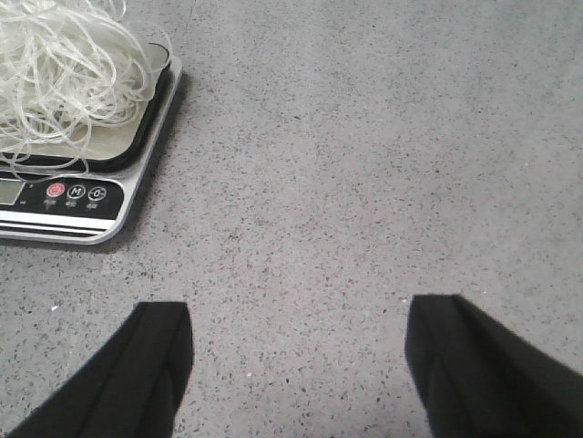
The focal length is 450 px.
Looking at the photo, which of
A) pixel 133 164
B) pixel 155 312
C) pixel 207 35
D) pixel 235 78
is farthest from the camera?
pixel 207 35

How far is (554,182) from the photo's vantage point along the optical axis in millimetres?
356

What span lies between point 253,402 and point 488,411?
0.657ft

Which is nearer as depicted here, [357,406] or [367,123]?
[357,406]

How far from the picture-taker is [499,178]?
1.170 ft

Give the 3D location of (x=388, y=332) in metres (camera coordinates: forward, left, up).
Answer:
(0.277, -0.061, -0.076)

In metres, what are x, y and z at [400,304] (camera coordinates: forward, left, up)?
(0.289, -0.072, -0.061)

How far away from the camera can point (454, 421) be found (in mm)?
79

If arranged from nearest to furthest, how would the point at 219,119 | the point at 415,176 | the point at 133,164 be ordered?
the point at 133,164 → the point at 415,176 → the point at 219,119

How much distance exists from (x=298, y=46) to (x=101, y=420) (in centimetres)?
44.0

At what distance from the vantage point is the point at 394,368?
10.40 inches

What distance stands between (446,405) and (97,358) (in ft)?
0.214

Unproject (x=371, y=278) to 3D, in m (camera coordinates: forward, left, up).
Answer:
(0.300, -0.055, -0.047)

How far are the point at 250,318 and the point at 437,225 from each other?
0.151 metres

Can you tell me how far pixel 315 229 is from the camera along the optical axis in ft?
1.059

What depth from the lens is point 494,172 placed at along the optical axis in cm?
36.0

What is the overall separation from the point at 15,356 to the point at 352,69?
35.9 centimetres

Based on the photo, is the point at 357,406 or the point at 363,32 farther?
the point at 363,32

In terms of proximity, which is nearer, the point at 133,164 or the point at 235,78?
the point at 133,164

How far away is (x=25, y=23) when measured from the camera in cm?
29.4

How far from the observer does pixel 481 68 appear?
17.47 inches

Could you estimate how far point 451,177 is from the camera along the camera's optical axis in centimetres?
35.6

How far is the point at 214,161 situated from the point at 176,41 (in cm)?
17.6
